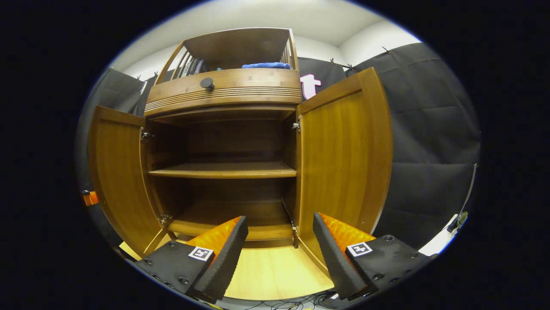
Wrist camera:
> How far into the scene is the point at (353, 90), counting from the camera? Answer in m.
0.182 m
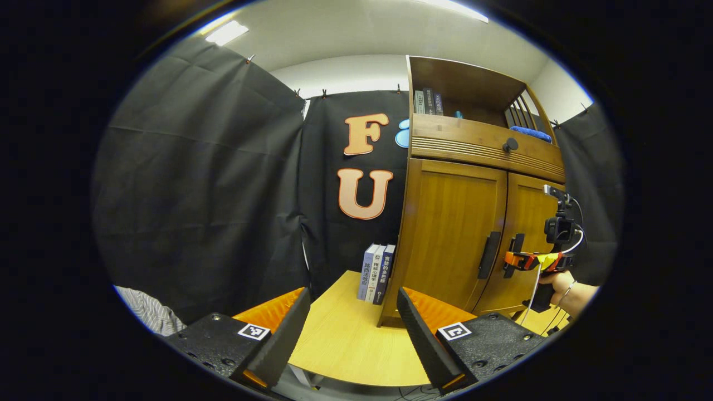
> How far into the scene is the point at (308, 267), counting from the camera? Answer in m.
1.077 m
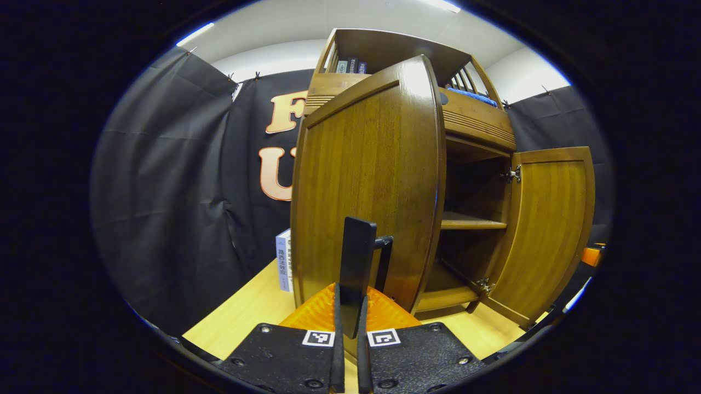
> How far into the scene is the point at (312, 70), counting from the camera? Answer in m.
0.819 m
